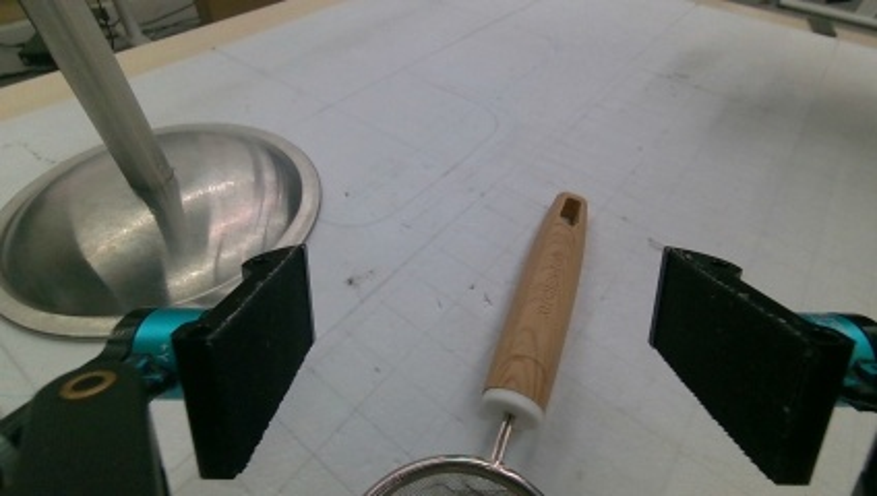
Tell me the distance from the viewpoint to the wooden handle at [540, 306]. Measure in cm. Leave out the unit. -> 16.8
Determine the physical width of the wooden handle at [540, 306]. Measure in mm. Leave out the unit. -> 23
